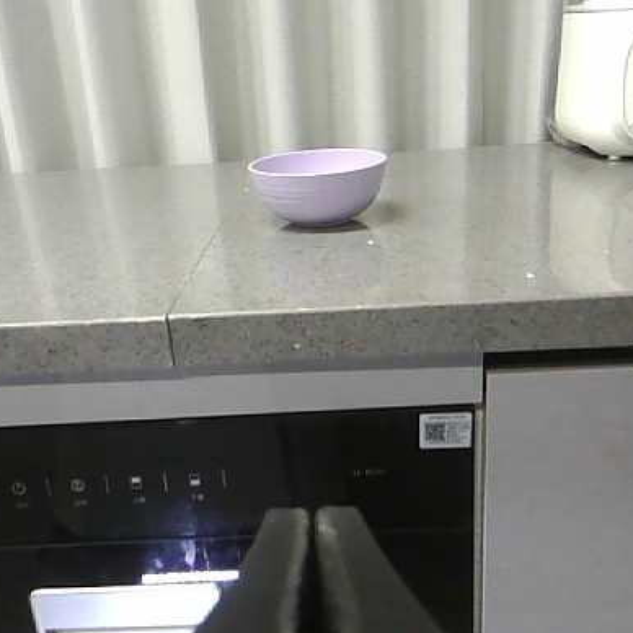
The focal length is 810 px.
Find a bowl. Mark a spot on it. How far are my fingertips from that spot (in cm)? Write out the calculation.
Where the fingertips would meet: pixel (314, 567), depth ≈ 12.0 cm
Bowl: pixel (309, 186), depth ≈ 72.2 cm
Forward = object depth − fingertip depth = 72.2 − 12.0 = 60.2 cm
Right of the fingertips ≈ -0.5 cm
Down from the fingertips ≈ -18.9 cm
Straight-line distance = √(forward² + right² + down²) = √(60.2² + (-0.5)² + (-18.9)²) = 63.1 cm
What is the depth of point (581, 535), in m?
0.647
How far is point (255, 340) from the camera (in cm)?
57.5
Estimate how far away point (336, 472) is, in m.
0.636
